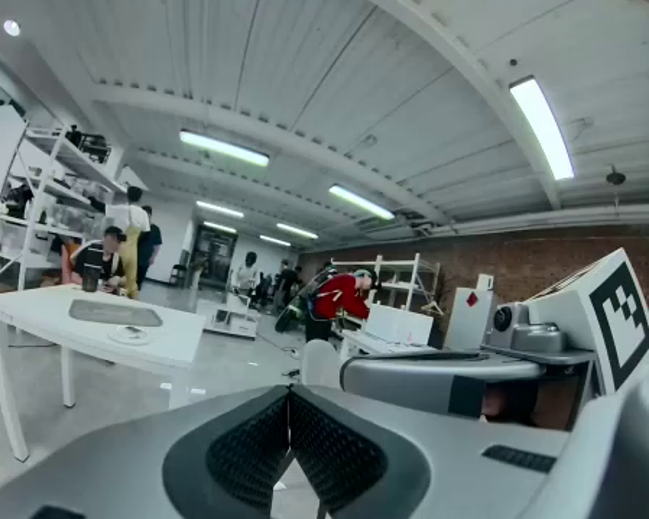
1. What's the depth to the spot at (x=295, y=333), in m? Format: JSON
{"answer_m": 4.21}
2. Along the viewing direction, how far away is the spot at (x=369, y=211), in m? Format: JSON
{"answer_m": 4.71}
3. Looking from the camera, how much further away is the spot at (x=230, y=354) than the spot at (x=132, y=393), in m? Format: JSON
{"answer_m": 1.33}
4. Checking: how far is the spot at (x=217, y=166) from my camera right now, in m? Format: JSON
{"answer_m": 3.82}
5. What is the distance between the camera and the spot at (x=425, y=318), in m? Format: JSON
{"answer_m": 1.65}
